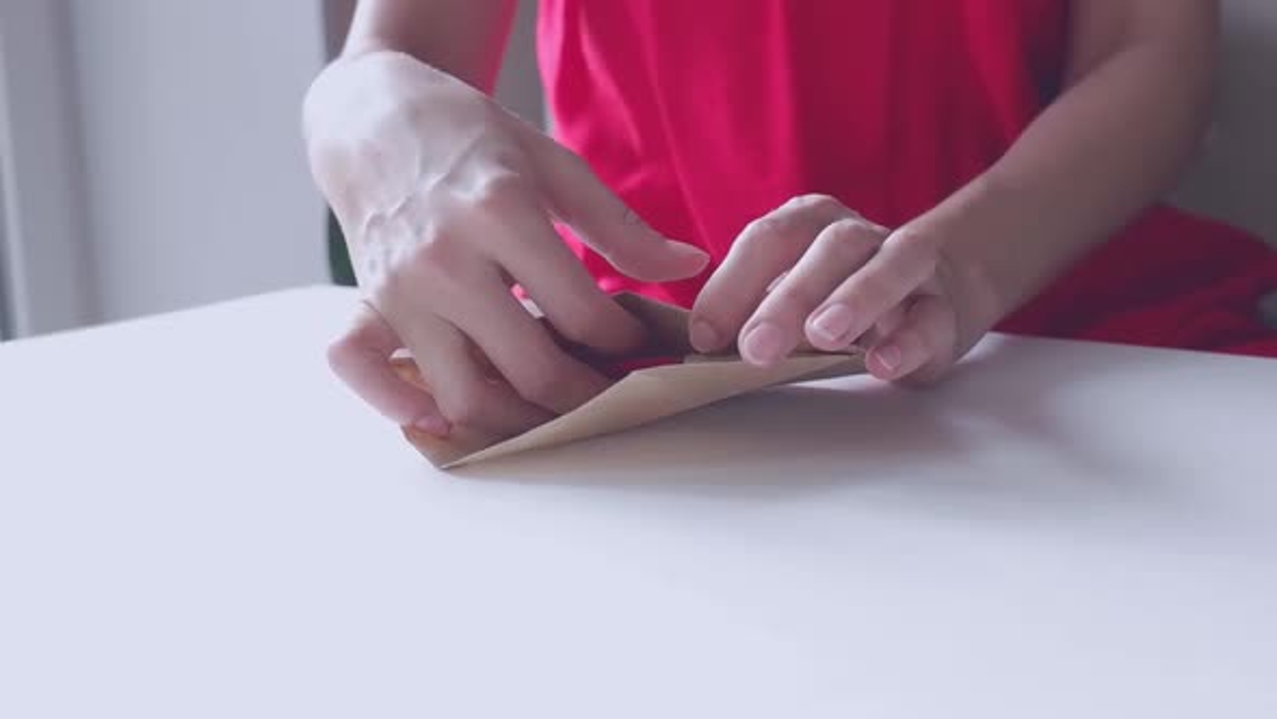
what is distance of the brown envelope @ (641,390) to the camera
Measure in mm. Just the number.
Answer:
617
